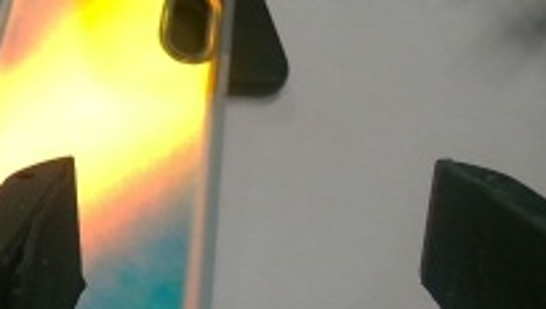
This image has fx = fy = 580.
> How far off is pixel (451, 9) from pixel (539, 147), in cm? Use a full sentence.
The actual distance between pixel (539, 147) and pixel (451, 9) is close to 8.6 centimetres.
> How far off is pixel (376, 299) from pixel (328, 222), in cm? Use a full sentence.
The actual distance between pixel (328, 222) and pixel (376, 299) is close to 3.1 centimetres.
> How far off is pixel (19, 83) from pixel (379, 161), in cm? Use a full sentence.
The actual distance between pixel (379, 161) and pixel (19, 83) is close to 13.9 centimetres.
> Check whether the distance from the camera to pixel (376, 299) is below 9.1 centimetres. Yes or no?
no
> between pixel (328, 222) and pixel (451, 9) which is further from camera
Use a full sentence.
Of the two, pixel (328, 222) and pixel (451, 9), the farther is pixel (451, 9).
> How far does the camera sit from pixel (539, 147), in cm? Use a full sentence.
From the look of it, pixel (539, 147) is 29.8 centimetres from the camera.
